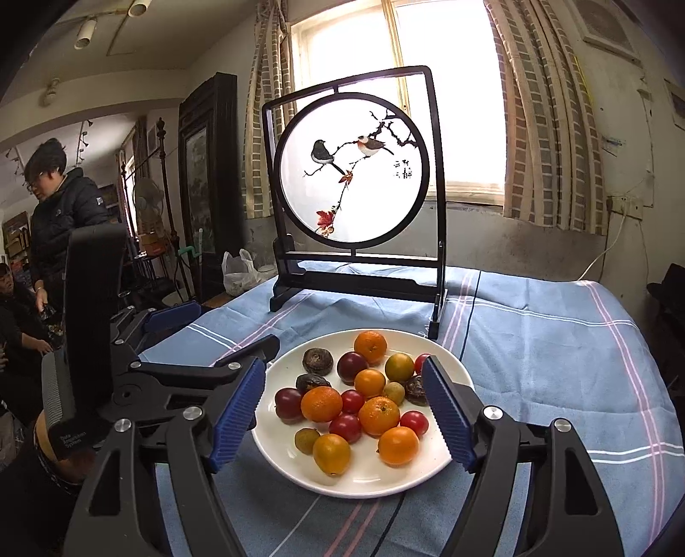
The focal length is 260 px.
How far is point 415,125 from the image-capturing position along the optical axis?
14.30 inches

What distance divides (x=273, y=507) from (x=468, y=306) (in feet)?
1.56

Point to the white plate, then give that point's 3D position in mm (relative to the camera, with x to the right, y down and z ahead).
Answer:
[364, 480], at (19, 175, 199)

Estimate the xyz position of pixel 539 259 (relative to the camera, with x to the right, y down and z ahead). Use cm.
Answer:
(81.5, -13.3, 87.4)

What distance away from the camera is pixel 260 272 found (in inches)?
55.14

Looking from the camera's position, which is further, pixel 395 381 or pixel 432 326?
pixel 432 326

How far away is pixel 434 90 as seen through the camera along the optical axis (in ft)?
1.01

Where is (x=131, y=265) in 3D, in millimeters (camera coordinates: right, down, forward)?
(-3103, -389, 2912)

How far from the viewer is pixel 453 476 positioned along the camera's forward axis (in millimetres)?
190

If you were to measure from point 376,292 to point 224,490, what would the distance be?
0.42 m

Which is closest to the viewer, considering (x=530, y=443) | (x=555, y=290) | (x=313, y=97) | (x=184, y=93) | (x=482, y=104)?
(x=530, y=443)

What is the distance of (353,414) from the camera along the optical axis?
26.8 centimetres

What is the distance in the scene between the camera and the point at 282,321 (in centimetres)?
50.3

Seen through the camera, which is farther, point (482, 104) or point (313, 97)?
point (482, 104)

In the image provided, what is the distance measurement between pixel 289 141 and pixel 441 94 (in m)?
0.88

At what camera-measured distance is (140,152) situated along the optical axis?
207.2cm

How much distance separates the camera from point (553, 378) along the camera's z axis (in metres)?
0.27

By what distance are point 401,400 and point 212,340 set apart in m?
0.36
